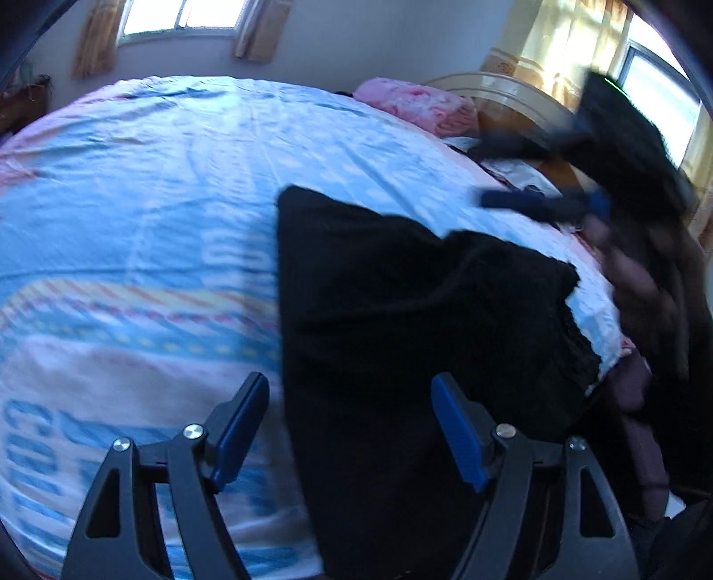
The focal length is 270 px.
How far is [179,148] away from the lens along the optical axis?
245mm

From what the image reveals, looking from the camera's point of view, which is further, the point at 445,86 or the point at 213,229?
the point at 445,86

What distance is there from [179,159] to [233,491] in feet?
1.022

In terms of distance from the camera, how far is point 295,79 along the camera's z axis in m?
1.589

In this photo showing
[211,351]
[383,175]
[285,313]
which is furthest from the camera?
[383,175]

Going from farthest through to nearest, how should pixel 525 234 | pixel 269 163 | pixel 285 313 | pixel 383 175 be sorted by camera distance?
pixel 525 234, pixel 383 175, pixel 269 163, pixel 285 313

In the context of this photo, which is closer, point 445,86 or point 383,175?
point 383,175

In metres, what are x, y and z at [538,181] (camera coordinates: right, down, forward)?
(0.675, -0.438, 0.721)

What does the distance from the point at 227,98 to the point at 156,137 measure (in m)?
0.349

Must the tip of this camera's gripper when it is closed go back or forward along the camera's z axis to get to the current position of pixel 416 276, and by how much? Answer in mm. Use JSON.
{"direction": "forward", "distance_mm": 38}

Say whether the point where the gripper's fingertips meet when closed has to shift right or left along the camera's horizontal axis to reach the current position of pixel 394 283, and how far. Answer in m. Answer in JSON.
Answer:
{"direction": "right", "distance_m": 0.027}

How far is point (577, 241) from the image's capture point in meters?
0.707

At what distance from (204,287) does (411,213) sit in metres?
0.238

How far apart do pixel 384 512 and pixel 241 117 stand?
55.6 cm

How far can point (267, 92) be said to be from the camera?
0.645m

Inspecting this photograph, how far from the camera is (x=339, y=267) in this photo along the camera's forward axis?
15.5 cm

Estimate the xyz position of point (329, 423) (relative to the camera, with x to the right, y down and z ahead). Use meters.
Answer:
(-0.008, 0.053, 0.115)

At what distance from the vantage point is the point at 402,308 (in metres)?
0.148

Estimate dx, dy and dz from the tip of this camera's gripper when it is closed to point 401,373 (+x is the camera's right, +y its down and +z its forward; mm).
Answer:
(27, 0, 5)

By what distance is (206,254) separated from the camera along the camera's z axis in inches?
6.13

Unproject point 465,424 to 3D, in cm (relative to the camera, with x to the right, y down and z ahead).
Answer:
(3.8, 3.9, 7.6)

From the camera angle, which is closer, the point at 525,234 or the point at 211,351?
the point at 211,351

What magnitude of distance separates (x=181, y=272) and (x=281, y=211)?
86 mm

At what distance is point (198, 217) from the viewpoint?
0.574 feet

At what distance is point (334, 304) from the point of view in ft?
0.470

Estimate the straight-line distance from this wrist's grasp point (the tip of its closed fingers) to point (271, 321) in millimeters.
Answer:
51

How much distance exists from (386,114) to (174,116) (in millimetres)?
898
